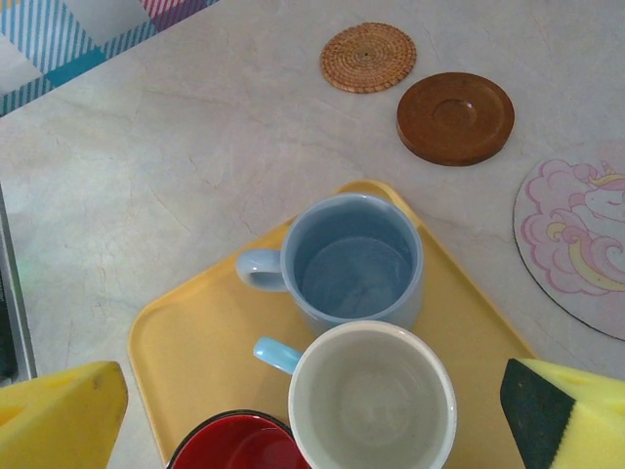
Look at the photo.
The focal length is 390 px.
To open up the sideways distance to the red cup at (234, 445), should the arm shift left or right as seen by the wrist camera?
Right.
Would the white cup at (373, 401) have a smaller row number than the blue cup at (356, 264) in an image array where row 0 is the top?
No.
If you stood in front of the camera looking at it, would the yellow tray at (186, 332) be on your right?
Yes.
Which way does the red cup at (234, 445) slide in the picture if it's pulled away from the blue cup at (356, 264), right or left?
Left.
